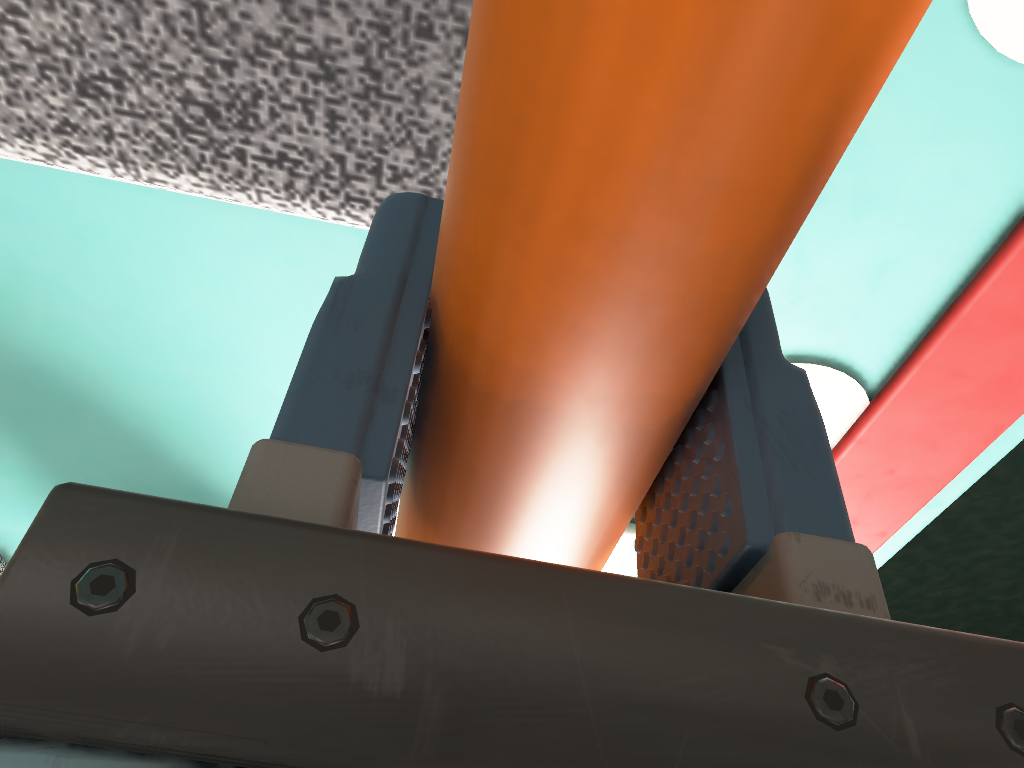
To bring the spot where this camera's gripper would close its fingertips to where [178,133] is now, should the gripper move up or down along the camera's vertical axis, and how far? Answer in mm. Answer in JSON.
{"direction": "up", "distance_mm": 93}

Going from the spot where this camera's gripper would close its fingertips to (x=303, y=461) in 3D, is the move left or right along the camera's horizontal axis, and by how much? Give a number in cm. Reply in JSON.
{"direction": "left", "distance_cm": 2.8}

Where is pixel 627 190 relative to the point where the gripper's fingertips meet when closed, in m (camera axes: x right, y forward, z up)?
(0.003, -0.064, 0.005)

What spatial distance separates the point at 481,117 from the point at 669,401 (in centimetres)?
3.9

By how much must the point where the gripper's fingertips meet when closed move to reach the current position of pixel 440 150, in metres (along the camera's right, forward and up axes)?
(-0.036, 0.182, 0.084)

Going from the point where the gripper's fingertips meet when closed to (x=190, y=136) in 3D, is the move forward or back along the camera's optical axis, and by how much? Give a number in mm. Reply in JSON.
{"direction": "forward", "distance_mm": 187}

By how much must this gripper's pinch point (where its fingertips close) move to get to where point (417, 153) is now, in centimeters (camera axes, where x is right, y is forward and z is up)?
(-4.6, 18.4, 8.4)

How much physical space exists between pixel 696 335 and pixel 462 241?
0.090 feet

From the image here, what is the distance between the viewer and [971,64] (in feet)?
1.078

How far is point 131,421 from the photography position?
1.862 ft

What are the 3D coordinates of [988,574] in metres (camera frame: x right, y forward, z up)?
(1.308, 2.079, -0.523)

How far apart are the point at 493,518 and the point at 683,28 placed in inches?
2.79

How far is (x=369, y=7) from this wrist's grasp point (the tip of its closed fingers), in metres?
0.197

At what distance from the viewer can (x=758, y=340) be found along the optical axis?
106 millimetres

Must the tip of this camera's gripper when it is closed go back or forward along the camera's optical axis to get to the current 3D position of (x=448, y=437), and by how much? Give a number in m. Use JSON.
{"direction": "back", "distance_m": 0.027}

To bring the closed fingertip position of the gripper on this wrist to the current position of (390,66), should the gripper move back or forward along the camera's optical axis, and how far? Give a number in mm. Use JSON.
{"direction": "forward", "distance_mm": 158}

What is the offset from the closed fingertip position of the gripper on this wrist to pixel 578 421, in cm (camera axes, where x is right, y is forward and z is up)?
(0.1, -4.1, -1.6)

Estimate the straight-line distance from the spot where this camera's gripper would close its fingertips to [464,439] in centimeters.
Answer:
3.8

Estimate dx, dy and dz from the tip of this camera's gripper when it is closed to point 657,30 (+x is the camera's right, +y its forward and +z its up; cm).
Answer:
(0.4, -7.4, 1.5)

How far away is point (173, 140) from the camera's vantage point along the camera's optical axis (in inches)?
12.57
